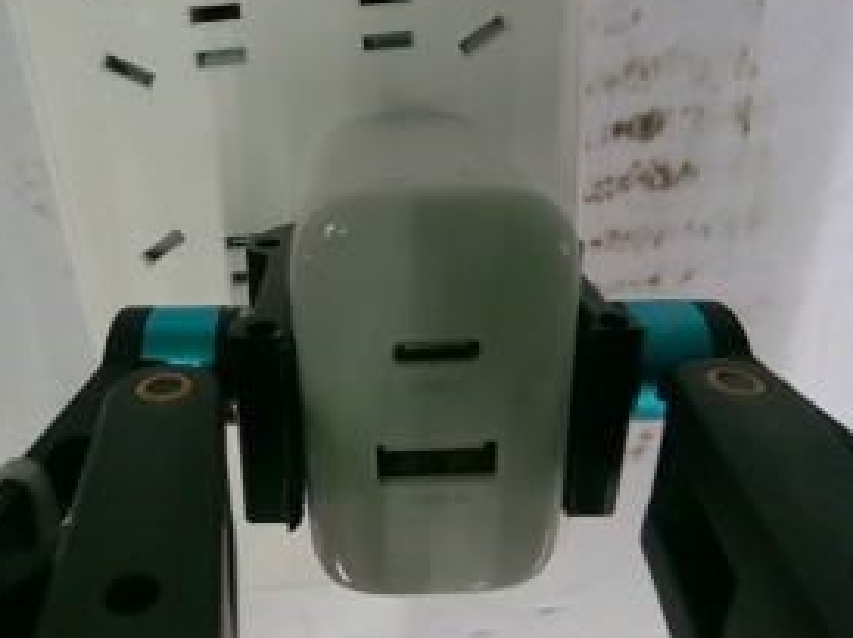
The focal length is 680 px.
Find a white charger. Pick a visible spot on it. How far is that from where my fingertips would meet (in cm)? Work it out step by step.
Where the fingertips would meet: at (394, 331), depth ≈ 11.2 cm
White charger: at (437, 253), depth ≈ 7.4 cm
Forward = object depth − fingertip depth = 7.4 − 11.2 = -3.8 cm
Right of the fingertips ≈ 0.2 cm
Down from the fingertips ≈ -1.1 cm
Straight-line distance = √(forward² + right² + down²) = √((-3.8)² + 0.2² + (-1.1)²) = 4.0 cm
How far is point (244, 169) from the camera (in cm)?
10.6
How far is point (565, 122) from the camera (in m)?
0.104
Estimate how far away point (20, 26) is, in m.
0.098
